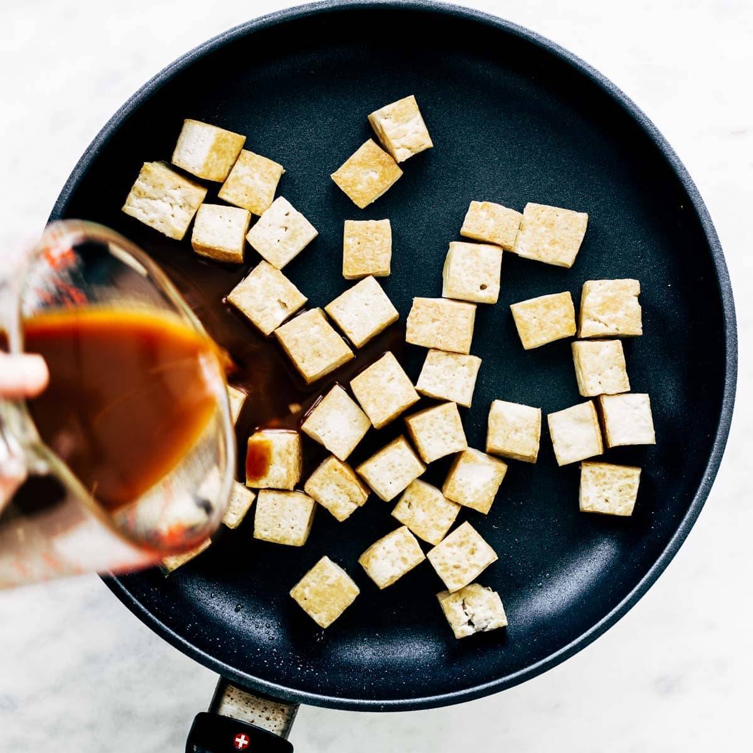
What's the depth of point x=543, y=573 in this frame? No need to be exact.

Somewhere near 465 mm.

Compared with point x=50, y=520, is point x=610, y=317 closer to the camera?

No.

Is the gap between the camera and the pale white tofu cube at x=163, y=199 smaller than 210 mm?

No.

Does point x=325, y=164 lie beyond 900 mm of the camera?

No.

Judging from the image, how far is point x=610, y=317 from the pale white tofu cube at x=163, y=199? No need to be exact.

178 mm or so.

